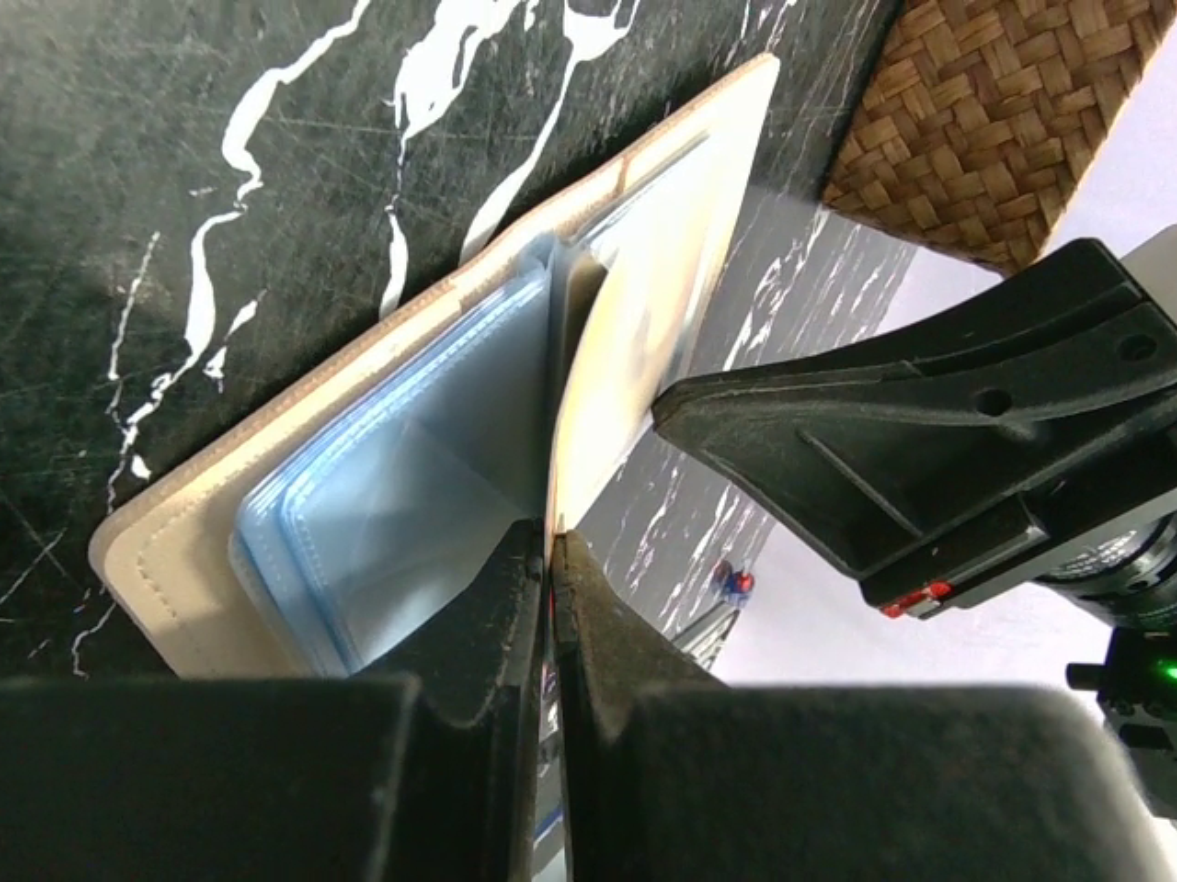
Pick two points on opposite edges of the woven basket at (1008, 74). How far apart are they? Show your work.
Actual size ≈ 7.4 cm
Edge pixels: (883, 53), (1098, 145)
Apparent size = √((1098 − 883)² + (145 − 53)²) = 234 px
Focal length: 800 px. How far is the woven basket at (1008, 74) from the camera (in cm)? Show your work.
Distance from the camera = focal length × actual size ÷ apparent size = 800 × 7.4 ÷ 234 = 25.3 cm
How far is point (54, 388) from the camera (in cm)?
7.3
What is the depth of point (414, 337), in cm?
11.3
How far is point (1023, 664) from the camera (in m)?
0.743
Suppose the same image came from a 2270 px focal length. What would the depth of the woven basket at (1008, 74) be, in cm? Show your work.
Distance from the camera = focal length × actual size ÷ apparent size = 2270 × 7.4 ÷ 234 = 71.8 cm
